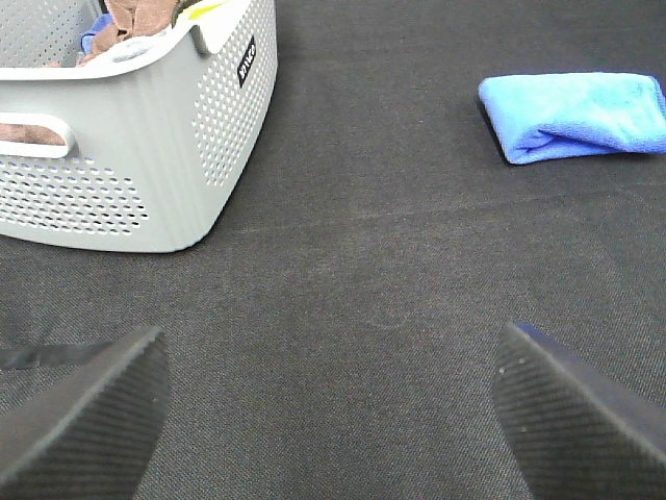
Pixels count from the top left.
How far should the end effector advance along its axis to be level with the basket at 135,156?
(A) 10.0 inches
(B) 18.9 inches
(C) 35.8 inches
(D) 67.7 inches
(A)
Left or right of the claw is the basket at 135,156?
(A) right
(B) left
(B)
